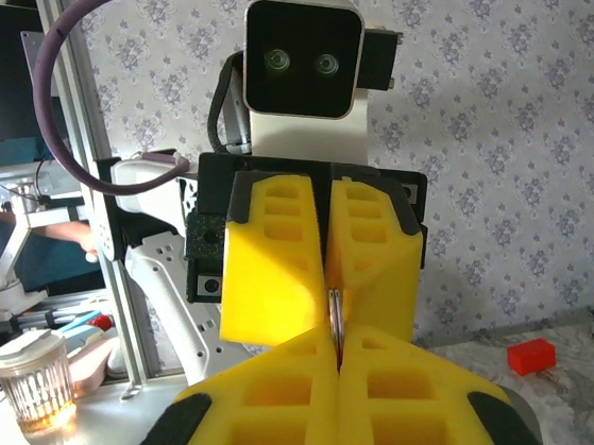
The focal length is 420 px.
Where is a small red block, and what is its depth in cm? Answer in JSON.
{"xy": [529, 357], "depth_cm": 58.4}
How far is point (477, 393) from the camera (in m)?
0.063
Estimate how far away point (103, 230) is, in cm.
46.3
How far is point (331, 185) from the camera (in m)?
0.162
